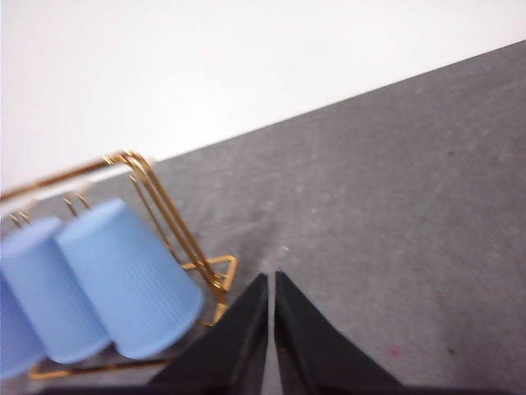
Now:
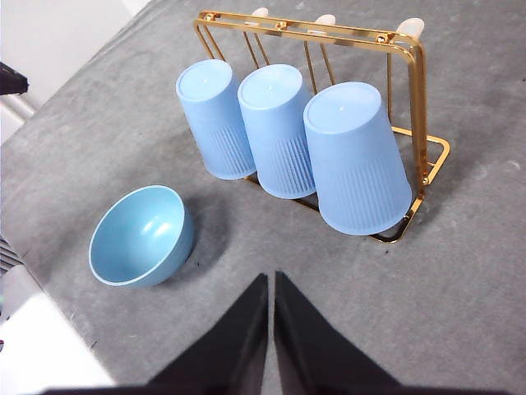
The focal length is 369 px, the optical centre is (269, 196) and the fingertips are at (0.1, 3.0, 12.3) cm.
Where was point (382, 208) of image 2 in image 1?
[174, 306]
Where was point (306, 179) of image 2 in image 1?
[96, 325]
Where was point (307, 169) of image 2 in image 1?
[91, 313]
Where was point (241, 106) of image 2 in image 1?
[1, 261]
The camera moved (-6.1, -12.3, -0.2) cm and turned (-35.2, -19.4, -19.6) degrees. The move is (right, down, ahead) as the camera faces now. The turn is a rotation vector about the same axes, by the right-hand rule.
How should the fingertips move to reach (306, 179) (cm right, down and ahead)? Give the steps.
Same point in image 1: (96, 325)
Lens distortion: small
Without the rotation = (96, 325) rotated by (35.2, 19.4, 19.6) degrees = (240, 51)
Shift in y = 51 - 179 = -128 px
Pixels from centre = 51 - 196 = -145 px
Depth = (focal length · move down - pixels from centre · move ahead) / shift = (369 · (-12.3) - (-145) · (-0.2)) / (-128) = (-4538.7 - 29) / (-128) = -4567.7 / (-128) = 35.7 cm
Right of the camera = (x - centre x) · depth / focal length = (306 - 269) · 35.7 / 369 = 3.6 cm
Down from the camera = (y - centre y) · depth / focal length = (179 - 196) · 35.7 / 369 = -1.6 cm
Offset = (right, down, depth) - fingertips = (3.6, -1.6, 35.7) - (0.1, 3.0, 12.3) = (3.5, -4.6, 23.4) cm
Would closing now pinch that exact spot? no
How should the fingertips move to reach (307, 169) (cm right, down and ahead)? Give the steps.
Same point in image 1: (91, 313)
Lens distortion: small
Without the rotation = (91, 313) rotated by (35.2, 19.4, 19.6) degrees = (237, 38)
Shift in y = 38 - 169 = -131 px
Pixels from centre = 38 - 196 = -158 px
Depth = (focal length · move down - pixels from centre · move ahead) / shift = (369 · (-12.3) - (-158) · (-0.2)) / (-131) = (-4538.7 - 31.6) / (-131) = -4570.3 / (-131) = 34.9 cm
Right of the camera = (x - centre x) · depth / focal length = (307 - 269) · 34.9 / 369 = 3.6 cm
Down from the camera = (y - centre y) · depth / focal length = (169 - 196) · 34.9 / 369 = -2.6 cm
Offset = (right, down, depth) - fingertips = (3.6, -2.6, 34.9) - (0.1, 3.0, 12.3) = (3.5, -5.6, 22.6) cm
Would closing now pinch that exact spot? no
